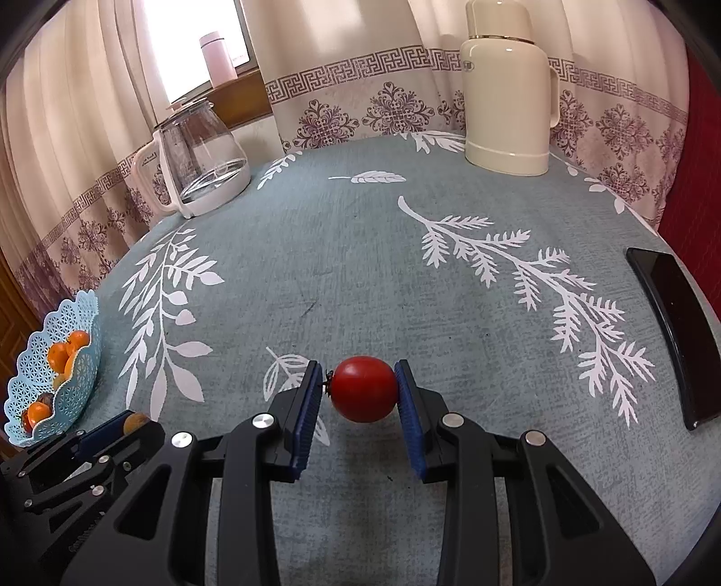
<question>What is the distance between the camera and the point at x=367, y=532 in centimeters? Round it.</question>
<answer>9 centimetres</answer>
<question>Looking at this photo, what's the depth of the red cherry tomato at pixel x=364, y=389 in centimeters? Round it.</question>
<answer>10 centimetres</answer>
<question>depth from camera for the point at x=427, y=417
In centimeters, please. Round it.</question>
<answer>8 centimetres</answer>
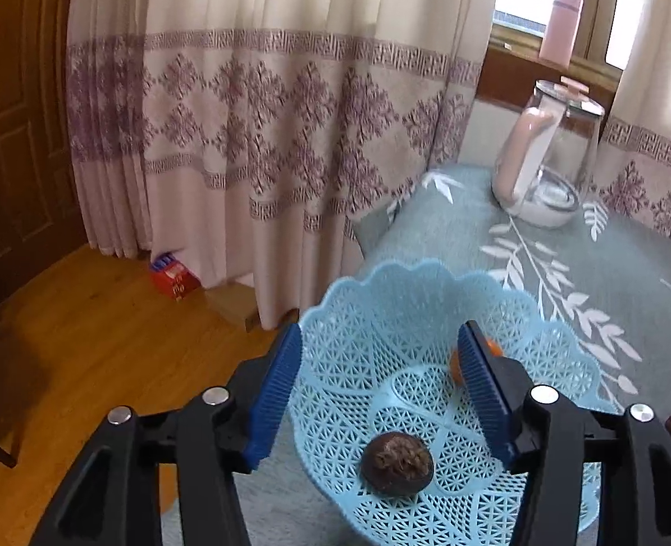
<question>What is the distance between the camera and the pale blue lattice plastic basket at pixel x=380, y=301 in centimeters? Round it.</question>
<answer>24 centimetres</answer>
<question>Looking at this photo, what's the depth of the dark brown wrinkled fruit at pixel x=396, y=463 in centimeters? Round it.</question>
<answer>16 centimetres</answer>
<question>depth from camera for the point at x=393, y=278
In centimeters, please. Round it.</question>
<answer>24 centimetres</answer>
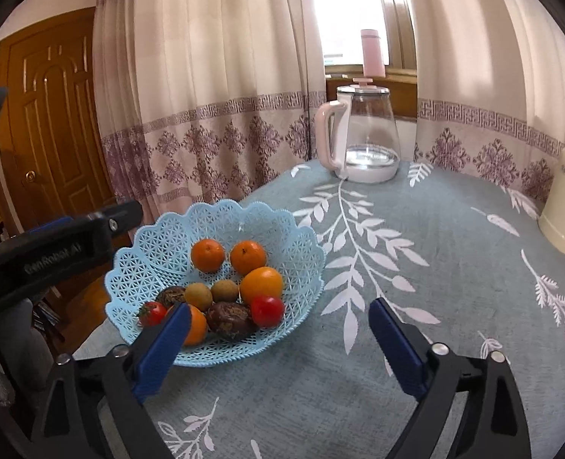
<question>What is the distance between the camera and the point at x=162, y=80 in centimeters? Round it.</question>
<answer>83 centimetres</answer>
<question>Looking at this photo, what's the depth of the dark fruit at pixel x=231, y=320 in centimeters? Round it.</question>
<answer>18 centimetres</answer>
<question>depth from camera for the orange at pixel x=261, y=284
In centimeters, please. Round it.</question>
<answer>21 centimetres</answer>
